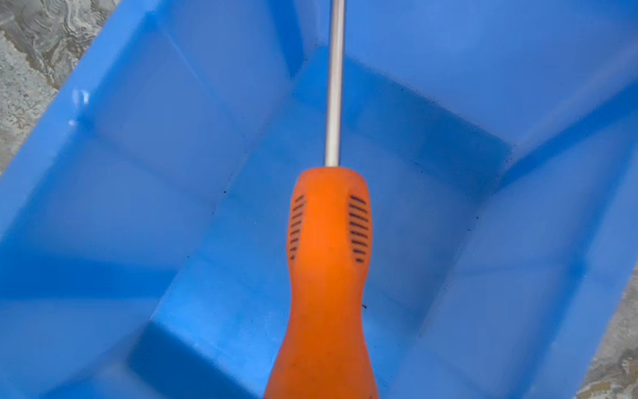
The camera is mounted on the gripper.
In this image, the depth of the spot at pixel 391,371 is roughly 7.2 in.
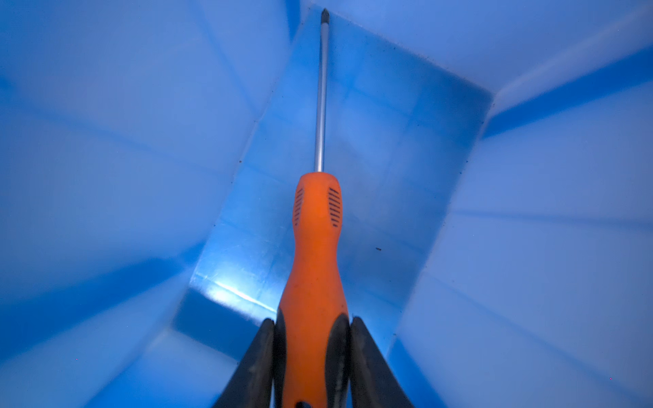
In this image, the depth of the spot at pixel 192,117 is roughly 3.3 in.
